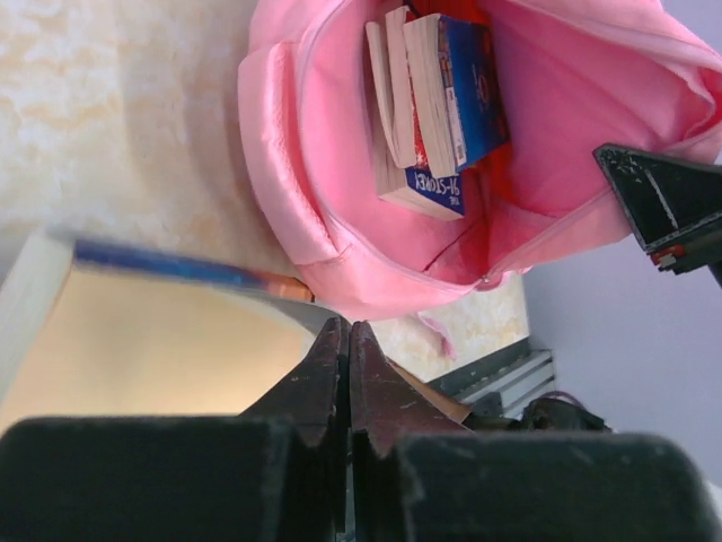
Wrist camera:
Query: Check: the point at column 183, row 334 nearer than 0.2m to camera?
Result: No
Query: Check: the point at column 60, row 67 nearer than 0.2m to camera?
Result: No
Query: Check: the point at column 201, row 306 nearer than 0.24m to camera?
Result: No
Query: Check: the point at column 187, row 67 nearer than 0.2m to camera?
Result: No
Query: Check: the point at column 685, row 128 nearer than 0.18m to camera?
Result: No
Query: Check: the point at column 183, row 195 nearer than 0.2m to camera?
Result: No
